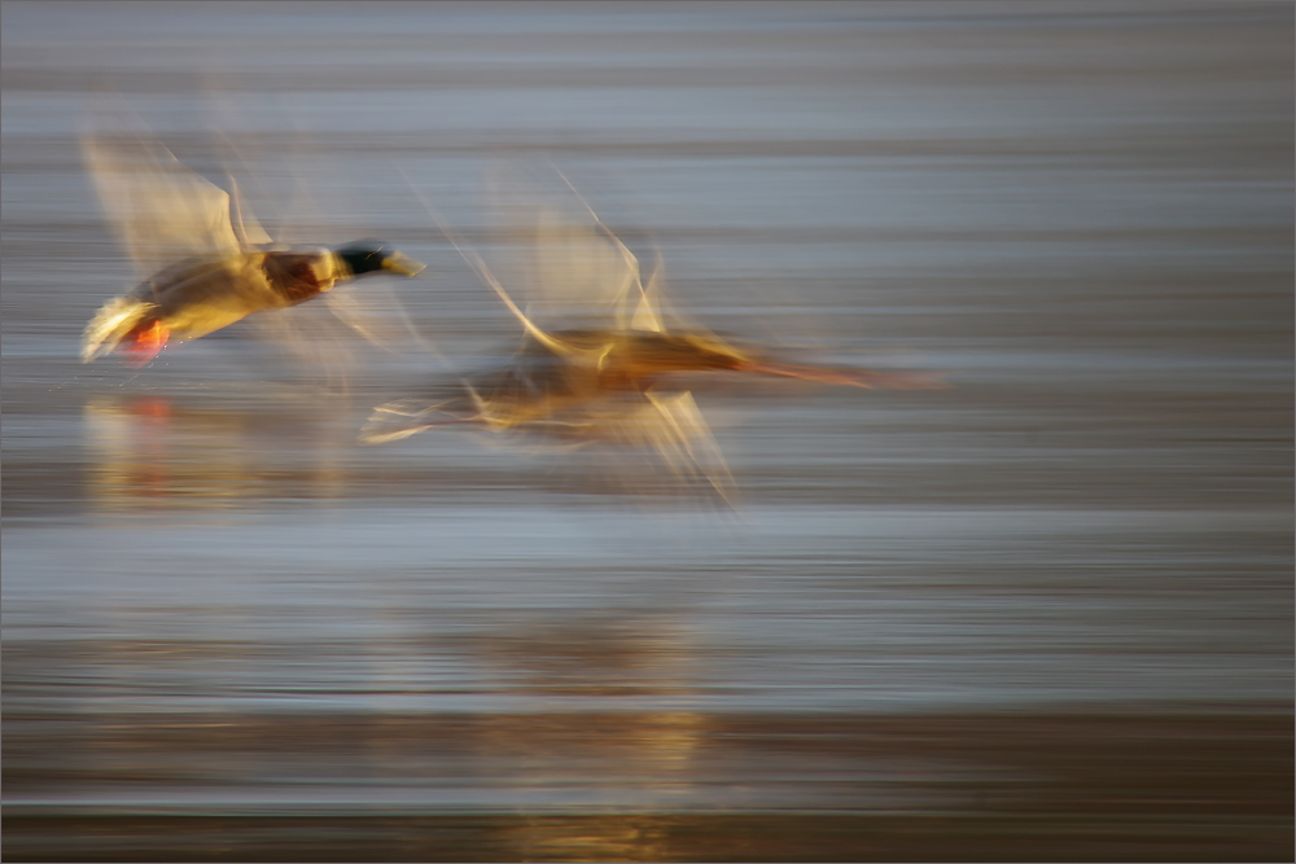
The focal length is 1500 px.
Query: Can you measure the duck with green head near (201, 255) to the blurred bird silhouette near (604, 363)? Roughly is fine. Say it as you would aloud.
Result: Sixty-three centimetres
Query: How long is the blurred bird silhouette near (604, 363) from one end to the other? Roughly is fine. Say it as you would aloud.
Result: Eighty-seven centimetres
